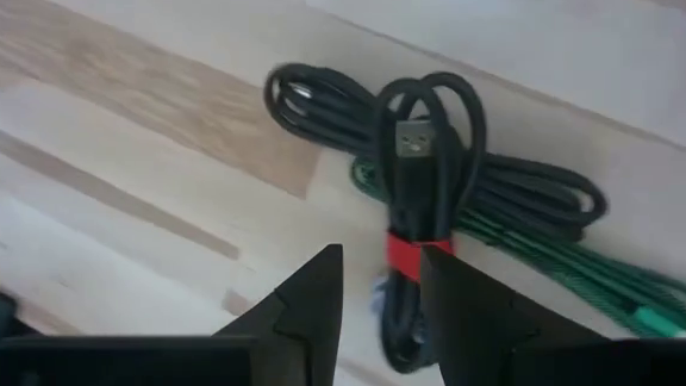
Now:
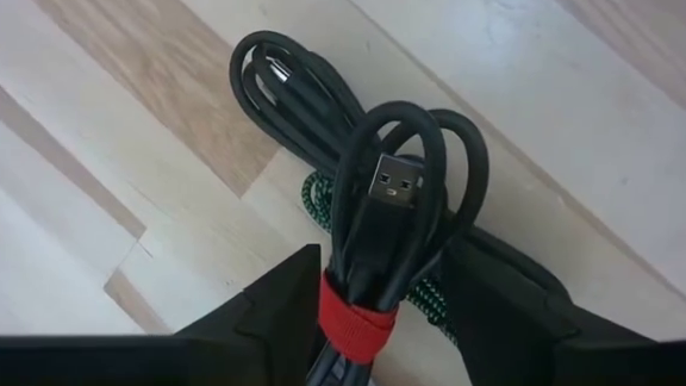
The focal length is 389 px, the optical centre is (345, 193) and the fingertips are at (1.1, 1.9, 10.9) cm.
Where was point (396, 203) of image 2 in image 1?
[422, 154]
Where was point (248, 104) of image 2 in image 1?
[286, 123]
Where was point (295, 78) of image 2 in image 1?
[316, 91]
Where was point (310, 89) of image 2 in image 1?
[329, 95]
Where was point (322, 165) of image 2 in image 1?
[357, 148]
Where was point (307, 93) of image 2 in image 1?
[328, 99]
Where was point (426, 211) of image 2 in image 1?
[445, 153]
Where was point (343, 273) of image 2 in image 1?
[401, 223]
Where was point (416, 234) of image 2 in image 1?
[442, 173]
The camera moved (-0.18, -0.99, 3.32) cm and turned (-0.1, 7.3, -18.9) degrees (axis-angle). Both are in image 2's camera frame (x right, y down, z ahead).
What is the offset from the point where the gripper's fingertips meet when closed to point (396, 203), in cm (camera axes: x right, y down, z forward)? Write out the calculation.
Same point in image 1: (422, 154)
Lens distortion: small
Without the rotation = (422, 154) rotated by (0.1, -7.3, 18.9) degrees = (381, 173)
Disparity in y = 173 - 203 = -30 px
Pixels from centre = 173 - 193 = -20 px
Depth = (focal length * move down - pixels from centre * move ahead) / disparity = (389 * (-0.99) - (-20) * 3.32) / (-30) = (-385.11 - (-66.4)) / (-30) = -318.71 / (-30) = 10.6 cm
Right of the camera = (x - centre x) * depth / focal length = (396 - 345) * 10.6 / 389 = 1.4 cm
Down from the camera = (y - centre y) * depth / focal length = (203 - 193) * 10.6 / 389 = 0.3 cm
From the fingertips = (right, down, depth) - fingertips = (1.4, 0.3, 10.6) - (1.1, 1.9, 10.9) = (0.3, -1.6, -0.3) cm
Would the fingertips close on that exact spot? maybe
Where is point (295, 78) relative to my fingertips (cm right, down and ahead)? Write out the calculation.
Same point in image 1: (316, 91)
Lens distortion: small
Without the rotation = (316, 91) rotated by (0.1, -7.3, 18.9) degrees = (302, 77)
Disparity in x = 302 - 295 = 7 px, too small to triangulate
Estimated depth ≈ 12.9 cm
Right of the camera = (x - centre x) * depth / focal length = (295 - 345) * 12.9 / 389 = -1.7 cm
Down from the camera = (y - centre y) * depth / focal length = (78 - 193) * 12.9 / 389 = -3.8 cm
From the fingertips = (right, down, depth) - fingertips = (-1.7, -3.8, 12.9) - (1.1, 1.9, 10.9) = (-2.8, -5.7, 2.0) cm
Would the fingertips close on that exact spot? no
